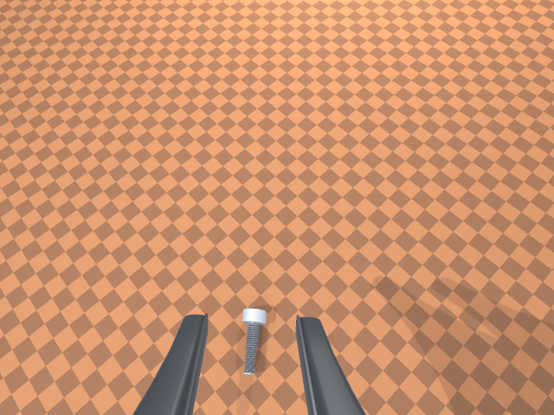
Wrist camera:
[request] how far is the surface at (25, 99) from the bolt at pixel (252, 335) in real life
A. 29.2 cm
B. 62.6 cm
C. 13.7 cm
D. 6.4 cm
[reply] A.
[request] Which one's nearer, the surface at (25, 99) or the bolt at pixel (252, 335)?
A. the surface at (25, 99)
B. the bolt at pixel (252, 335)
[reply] B.
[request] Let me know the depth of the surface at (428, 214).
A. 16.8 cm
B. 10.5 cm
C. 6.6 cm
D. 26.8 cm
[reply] D.
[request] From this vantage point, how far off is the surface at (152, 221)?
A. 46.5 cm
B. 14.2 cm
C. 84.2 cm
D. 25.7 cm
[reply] D.
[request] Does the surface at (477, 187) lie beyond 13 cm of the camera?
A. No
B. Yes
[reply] B.
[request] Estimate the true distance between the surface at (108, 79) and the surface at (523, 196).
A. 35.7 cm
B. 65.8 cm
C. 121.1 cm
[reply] A.
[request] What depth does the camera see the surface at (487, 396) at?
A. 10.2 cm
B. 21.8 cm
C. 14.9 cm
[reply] B.
